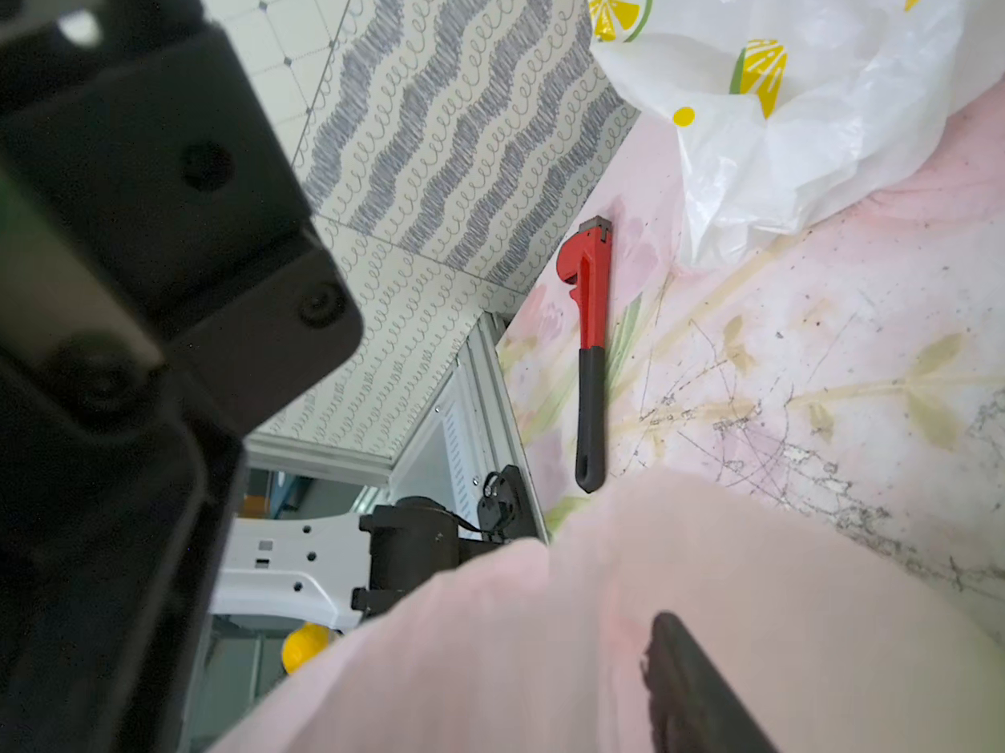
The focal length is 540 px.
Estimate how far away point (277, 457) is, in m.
0.721
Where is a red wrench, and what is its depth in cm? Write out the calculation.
Location: (591, 337)
Opposite edges: (579, 485), (585, 222)
Size in the image = √((585 - 579)² + (485 - 222)²) = 263 px
Actual size ≈ 21.7 cm
Distance from the camera = focal length · actual size / size in the image = 540 · 21.7 / 263 = 44.6 cm
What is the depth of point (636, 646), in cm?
12.8
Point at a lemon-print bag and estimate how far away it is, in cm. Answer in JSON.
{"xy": [790, 38], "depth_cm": 30.3}
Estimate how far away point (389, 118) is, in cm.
50.0
